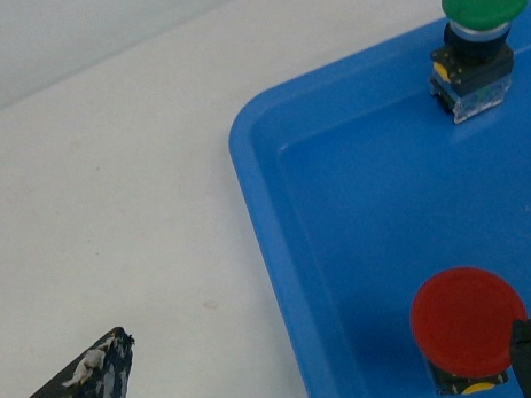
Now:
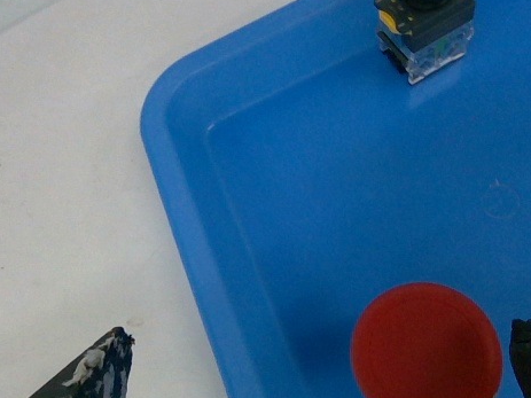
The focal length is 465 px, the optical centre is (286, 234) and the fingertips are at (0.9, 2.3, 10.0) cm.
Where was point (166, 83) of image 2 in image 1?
[252, 109]
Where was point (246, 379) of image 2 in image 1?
[316, 360]
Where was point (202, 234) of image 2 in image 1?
[280, 232]
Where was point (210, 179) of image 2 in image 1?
[282, 190]
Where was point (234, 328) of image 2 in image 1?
[306, 311]
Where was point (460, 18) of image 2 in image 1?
[500, 72]
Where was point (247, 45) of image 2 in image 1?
[321, 83]
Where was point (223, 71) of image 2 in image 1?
[298, 103]
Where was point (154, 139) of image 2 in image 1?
[240, 153]
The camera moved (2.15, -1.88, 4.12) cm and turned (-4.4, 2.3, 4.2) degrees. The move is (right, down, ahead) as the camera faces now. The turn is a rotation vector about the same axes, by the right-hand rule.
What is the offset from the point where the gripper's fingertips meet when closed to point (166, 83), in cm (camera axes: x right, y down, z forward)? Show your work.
In image 1: (252, 109)
Lens distortion: small
Without the rotation = (252, 109) rotated by (4.4, -2.3, -4.2) degrees = (221, 73)
Disparity in x = 221 − 166 = 55 px
Pixels from centre = 221 − 286 = -65 px
Depth = (focal length × move right − pixels from centre × move ahead) ÷ disparity = (465 × 2.15 − (-65) × 4.12) ÷ 55 = (999.75 − (-267.8)) ÷ 55 = 1267.55 ÷ 55 = 23.0 cm
Right of the camera = (x − centre x) × depth ÷ focal length = (166 − 286) × 23.0 ÷ 465 = -5.9 cm
Down from the camera = (y − centre y) × depth ÷ focal length = (83 − 234) × 23.0 ÷ 465 = -7.5 cm
From the fingertips = (right, down, depth) − fingertips = (-5.9, -7.5, 23.0) − (0.9, 2.3, 10.0) = (-6.8, -9.8, 13.0) cm
Between the fingers? no
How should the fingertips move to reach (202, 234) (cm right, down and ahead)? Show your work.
In image 1: (280, 232)
Lens distortion: small
Without the rotation = (280, 232) rotated by (4.4, -2.3, -4.2) degrees = (260, 197)
Disparity in x = 260 − 202 = 58 px
Pixels from centre = 260 − 286 = -26 px
Depth = (focal length × move right − pixels from centre × move ahead) ÷ disparity = (465 × 2.15 − (-26) × 4.12) ÷ 58 = (999.75 − (-107.12)) ÷ 58 = 1106.87 ÷ 58 = 19.1 cm
Right of the camera = (x − centre x) × depth ÷ focal length = (202 − 286) × 19.1 ÷ 465 = -3.5 cm
Down from the camera = (y − centre y) × depth ÷ focal length = (234 − 234) × 19.1 ÷ 465 = 0.0 cm
From the fingertips = (right, down, depth) − fingertips = (-3.5, 0.0, 19.1) − (0.9, 2.3, 10.0) = (-4.4, -2.3, 9.1) cm
Between the fingers? no
